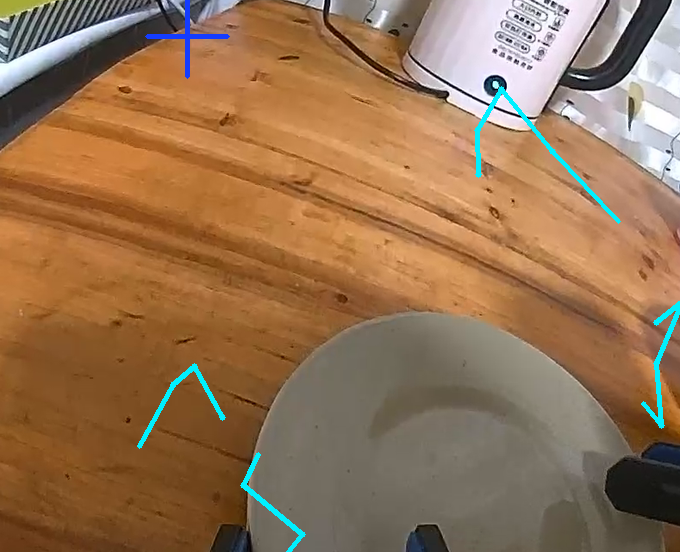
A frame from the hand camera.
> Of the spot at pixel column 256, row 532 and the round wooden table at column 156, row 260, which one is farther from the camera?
round wooden table at column 156, row 260
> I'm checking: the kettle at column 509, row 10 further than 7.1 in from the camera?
yes
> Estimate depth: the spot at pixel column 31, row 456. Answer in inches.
5.3
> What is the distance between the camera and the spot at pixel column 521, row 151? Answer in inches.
17.4
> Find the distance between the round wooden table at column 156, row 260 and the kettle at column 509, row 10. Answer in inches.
14.5
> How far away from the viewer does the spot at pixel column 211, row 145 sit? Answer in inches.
11.2
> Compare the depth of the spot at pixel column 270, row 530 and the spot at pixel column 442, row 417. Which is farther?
spot at pixel column 442, row 417
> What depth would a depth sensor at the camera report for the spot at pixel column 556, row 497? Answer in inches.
6.3
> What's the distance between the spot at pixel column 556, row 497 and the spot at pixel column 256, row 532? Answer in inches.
4.2
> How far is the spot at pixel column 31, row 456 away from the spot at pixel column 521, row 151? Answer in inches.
16.9
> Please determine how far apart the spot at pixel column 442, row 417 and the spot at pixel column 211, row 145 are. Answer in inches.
7.7
